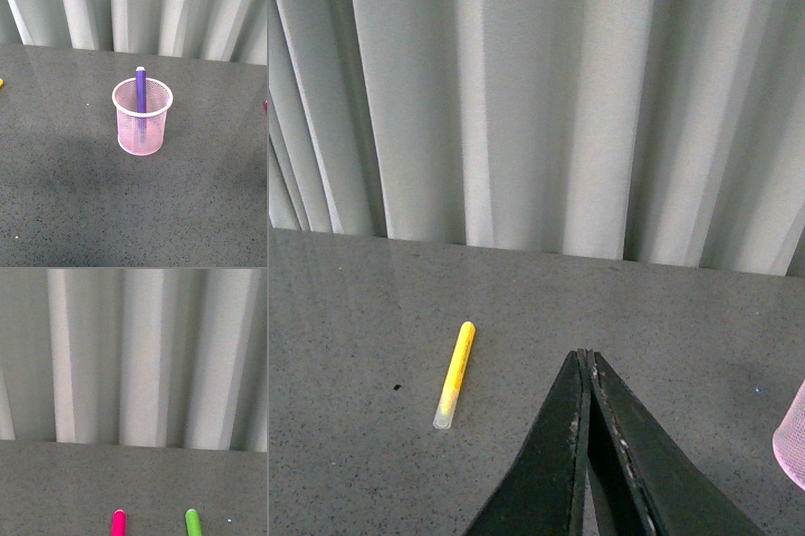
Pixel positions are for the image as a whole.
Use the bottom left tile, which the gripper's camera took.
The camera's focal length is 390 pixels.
**Range to the spot at pixel <213, 391>?
(1) 400 mm (2) 613 mm**
2

**Range to the spot at pixel <25, 521>?
(1) 46 mm (2) 215 mm (3) 467 mm (4) 99 mm**
3

**Range to the spot at pixel <14, 276>?
(1) 944 mm (2) 554 mm**
2

**Range to the spot at pixel <99, 497>?
(1) 1353 mm (2) 519 mm (3) 321 mm (4) 838 mm**
2

